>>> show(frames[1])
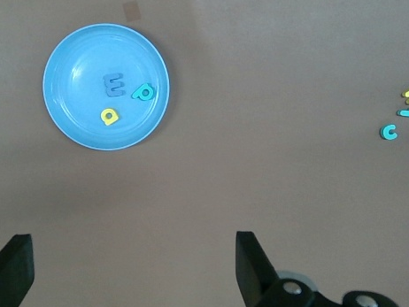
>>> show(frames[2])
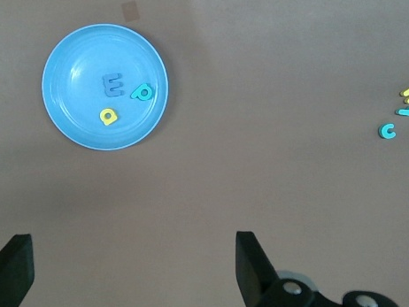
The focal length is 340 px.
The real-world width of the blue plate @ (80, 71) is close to 19.8 centimeters.
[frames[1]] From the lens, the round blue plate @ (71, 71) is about 55.1 centimeters away.
